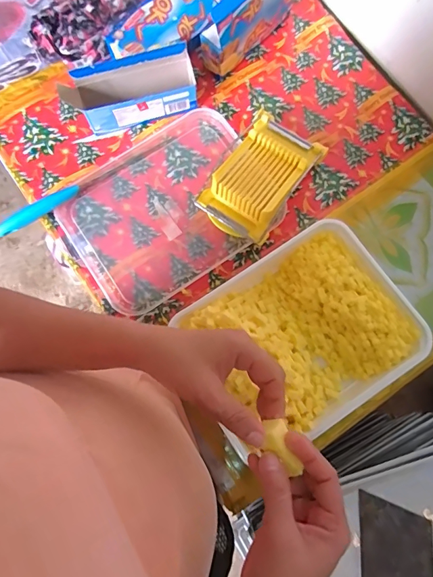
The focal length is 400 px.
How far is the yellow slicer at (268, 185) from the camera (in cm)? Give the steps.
Edge pixels: (291, 131), (221, 230)
Actual size ≈ 18.7 cm
Size in the image = sqrt((291 - 221)^2 + (230 - 131)^2) = 121 px
Depth = focal length * actual size / size in the image = 400 * 18.7 / 121 = 61.8 cm
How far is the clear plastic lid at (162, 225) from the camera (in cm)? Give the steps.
Edge pixels: (71, 243), (238, 138)
Actual size ≈ 31.3 cm
Size in the image = sqrt((238 - 71)^2 + (243 - 138)^2) = 197 px
Depth = focal length * actual size / size in the image = 400 * 31.3 / 197 = 63.6 cm
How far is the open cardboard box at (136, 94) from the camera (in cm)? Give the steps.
Edge pixels: (60, 98), (190, 63)
Actual size ≈ 20.9 cm
Size in the image = sqrt((190 - 60)^2 + (98 - 63)^2) = 135 px
Depth = focal length * actual size / size in the image = 400 * 20.9 / 135 = 61.9 cm
